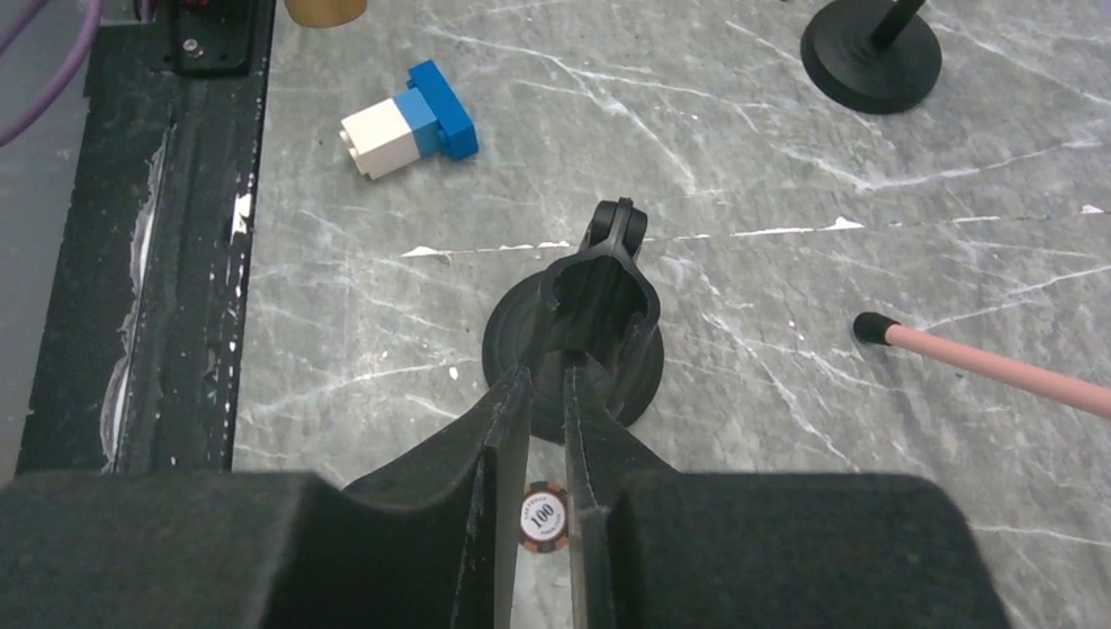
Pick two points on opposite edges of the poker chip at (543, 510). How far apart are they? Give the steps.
Real span ≈ 4.0 cm
Edge pixels: (543, 481), (543, 552)
Span in pixels = 552 − 481 = 71 px
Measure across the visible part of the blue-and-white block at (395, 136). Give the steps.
Real span ≈ 8.1 cm
Edge pixels: (355, 160), (458, 101)
Span in pixels = √((458 − 355)² + (160 − 101)²) = 119 px
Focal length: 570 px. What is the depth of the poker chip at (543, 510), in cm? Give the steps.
Distance from the camera = focal length × real span / span in pixels = 570 × 4.0 / 71 = 32.1 cm
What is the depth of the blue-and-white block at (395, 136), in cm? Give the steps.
Distance from the camera = focal length × real span / span in pixels = 570 × 8.1 / 119 = 38.8 cm
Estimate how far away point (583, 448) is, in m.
0.09
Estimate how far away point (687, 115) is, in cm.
43.5
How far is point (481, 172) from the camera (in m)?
0.41
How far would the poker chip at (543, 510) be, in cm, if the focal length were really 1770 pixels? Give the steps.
Distance from the camera = focal length × real span / span in pixels = 1770 × 4.0 / 71 = 99.7 cm
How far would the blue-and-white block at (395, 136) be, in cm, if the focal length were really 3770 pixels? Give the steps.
Distance from the camera = focal length × real span / span in pixels = 3770 × 8.1 / 119 = 256.6 cm
